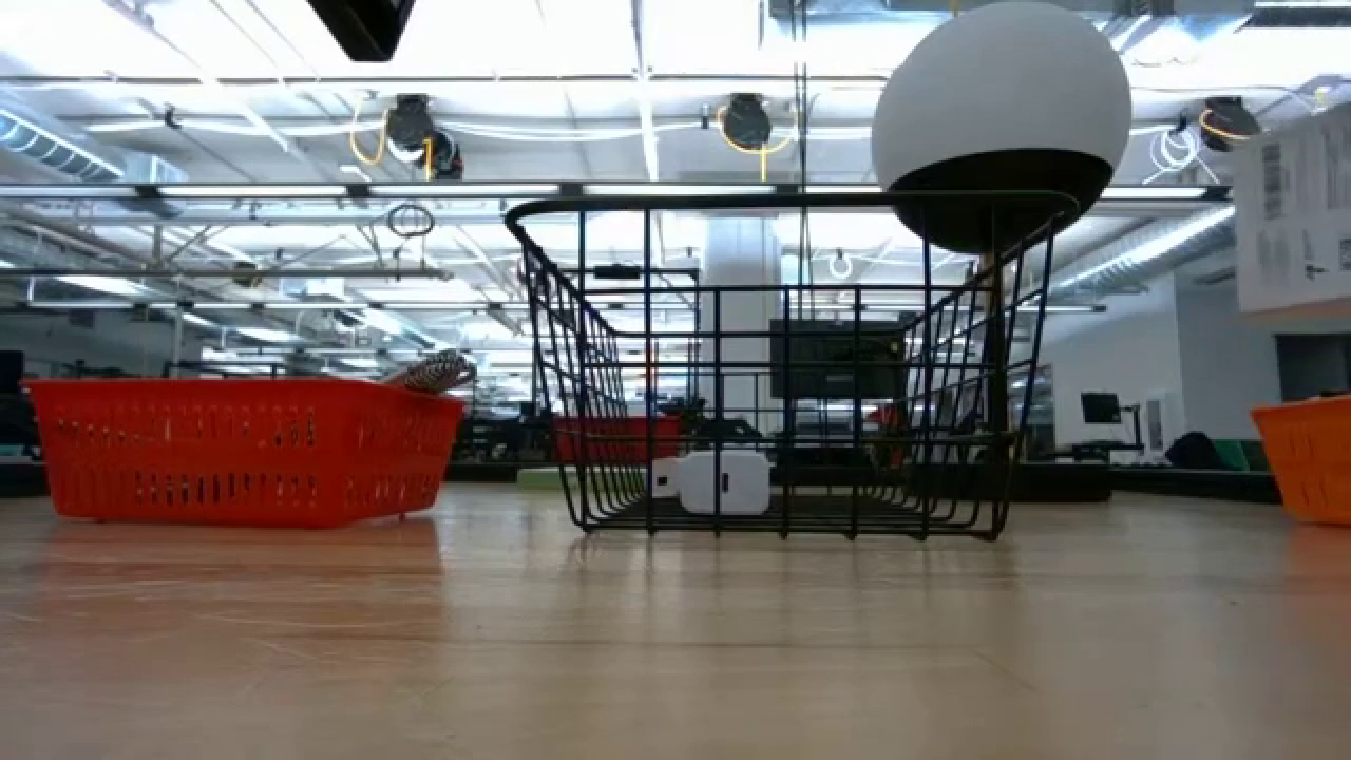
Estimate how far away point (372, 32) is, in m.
0.248
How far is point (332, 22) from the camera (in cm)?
24.6
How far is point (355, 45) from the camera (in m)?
0.255
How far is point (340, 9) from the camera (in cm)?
23.9
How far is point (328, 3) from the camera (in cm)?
23.7
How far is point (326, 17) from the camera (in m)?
0.244
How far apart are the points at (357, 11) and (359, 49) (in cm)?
2.0
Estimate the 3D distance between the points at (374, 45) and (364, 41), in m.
0.004
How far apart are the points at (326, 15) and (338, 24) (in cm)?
0.4
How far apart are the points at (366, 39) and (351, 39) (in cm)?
0.6
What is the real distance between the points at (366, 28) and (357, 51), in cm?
1.5
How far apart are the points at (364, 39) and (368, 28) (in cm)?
0.7
